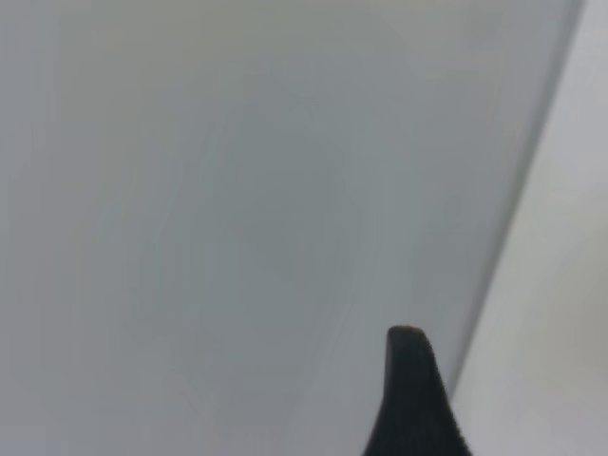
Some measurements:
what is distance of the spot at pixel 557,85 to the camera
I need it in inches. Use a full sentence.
The depth of the spot at pixel 557,85 is 24.8 inches.
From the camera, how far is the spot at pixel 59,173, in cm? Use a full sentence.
The spot at pixel 59,173 lies at roughly 47.6 centimeters from the camera.
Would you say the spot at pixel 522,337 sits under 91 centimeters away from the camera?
yes
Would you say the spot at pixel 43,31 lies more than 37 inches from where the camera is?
no
